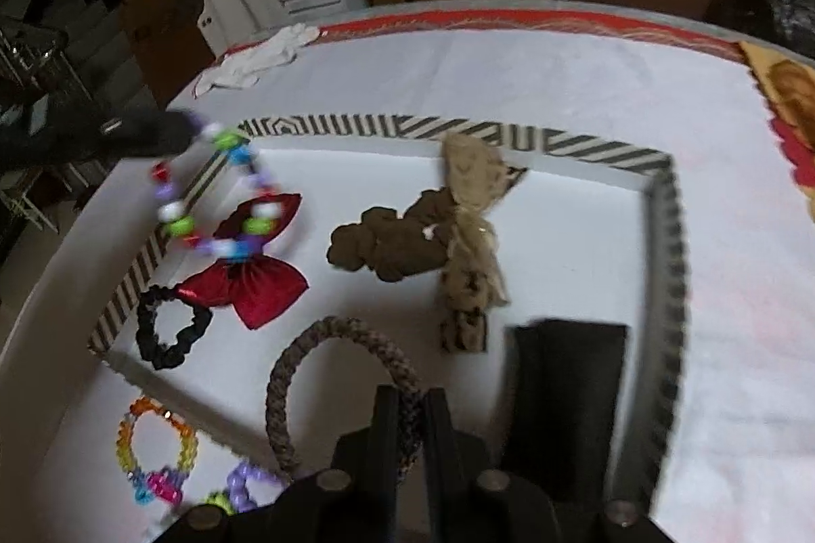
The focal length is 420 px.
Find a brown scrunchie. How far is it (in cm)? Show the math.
Position in the image: (388, 244)
Endpoints: (329, 262), (453, 223)
Size in pixels = √((453 - 329)² + (262 - 223)²) = 130 px
Real size ≈ 7.4 cm
Depth = focal length · real size / size in pixels = 420 · 7.4 / 130 = 23.9 cm
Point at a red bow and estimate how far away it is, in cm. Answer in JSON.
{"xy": [250, 271], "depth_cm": 24.4}
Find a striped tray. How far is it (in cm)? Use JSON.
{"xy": [669, 305], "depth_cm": 16.8}
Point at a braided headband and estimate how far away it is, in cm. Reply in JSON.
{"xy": [287, 372], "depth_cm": 13.5}
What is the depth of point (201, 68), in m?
0.934
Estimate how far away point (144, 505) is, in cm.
19.2
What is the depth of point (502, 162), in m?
0.231
